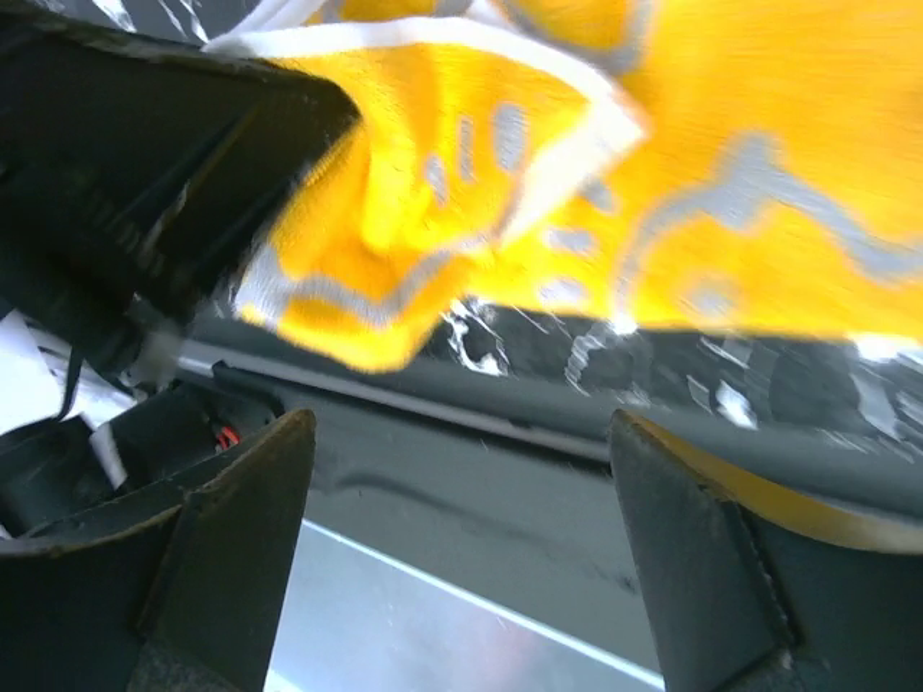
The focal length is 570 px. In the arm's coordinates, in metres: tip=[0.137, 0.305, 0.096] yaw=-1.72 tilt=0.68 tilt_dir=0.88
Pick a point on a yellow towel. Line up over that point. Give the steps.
Yellow towel: pixel (765, 215)
Where the gripper would land: (584, 313)
Offset right in the picture ≈ 0.050 m
Offset up in the picture ≈ 0.045 m
Picture right, in the arm's axes = (cos(yaw), sin(yaw)) = (cos(-1.72), sin(-1.72)) = (-0.149, -0.989)
Picture up, in the arm's axes = (-sin(yaw), cos(yaw)) = (0.989, -0.149)
Move = offset right × picture right + offset up × picture up = 0.050 × (-0.149, -0.989) + 0.045 × (0.989, -0.149) = (0.037, -0.056) m
New position = tip + move = (0.137, 0.305) + (0.037, -0.056) = (0.174, 0.249) m
Length of the move = √(0.037² + (-0.056)²) = 0.067 m
Lined up to begin with (within 0.02 m)? 0.067 ≥ 0.02, so no
